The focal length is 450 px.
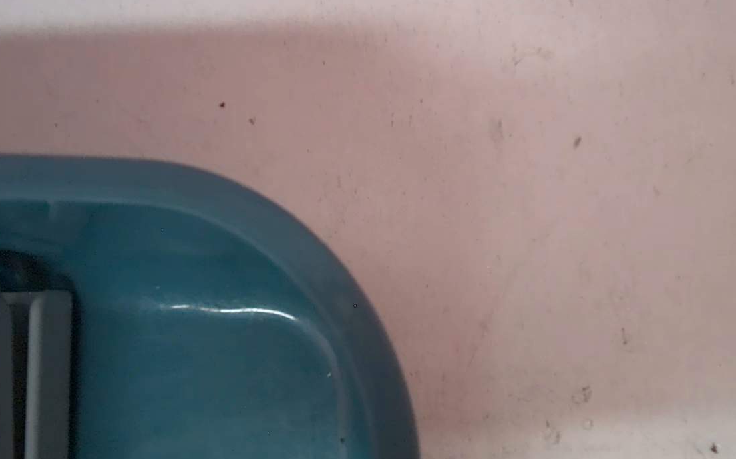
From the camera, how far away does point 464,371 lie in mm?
135

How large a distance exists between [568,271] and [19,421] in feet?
0.52

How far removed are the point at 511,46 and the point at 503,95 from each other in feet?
0.05

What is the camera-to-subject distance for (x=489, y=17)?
14.8cm

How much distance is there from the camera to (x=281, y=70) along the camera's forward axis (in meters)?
0.15

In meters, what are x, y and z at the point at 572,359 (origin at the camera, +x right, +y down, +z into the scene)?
(0.063, 0.038, 0.131)

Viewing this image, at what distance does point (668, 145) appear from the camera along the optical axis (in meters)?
0.14

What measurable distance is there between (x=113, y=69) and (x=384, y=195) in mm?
100

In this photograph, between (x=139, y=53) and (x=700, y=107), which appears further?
(x=139, y=53)

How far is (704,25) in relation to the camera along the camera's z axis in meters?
0.14

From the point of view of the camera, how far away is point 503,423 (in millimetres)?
132

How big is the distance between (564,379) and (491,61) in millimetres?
96

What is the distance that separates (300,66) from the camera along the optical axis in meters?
0.15

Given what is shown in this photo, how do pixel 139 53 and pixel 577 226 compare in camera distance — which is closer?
pixel 577 226

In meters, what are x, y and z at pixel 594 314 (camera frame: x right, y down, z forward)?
(0.070, 0.025, 0.132)

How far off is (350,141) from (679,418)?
0.13m

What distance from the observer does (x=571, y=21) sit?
0.14m

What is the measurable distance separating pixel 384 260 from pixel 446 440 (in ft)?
0.18

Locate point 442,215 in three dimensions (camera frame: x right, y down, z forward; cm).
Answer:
(2.4, -0.4, 14.2)

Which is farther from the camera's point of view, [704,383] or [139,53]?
[139,53]

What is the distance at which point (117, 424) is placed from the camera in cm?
13.6
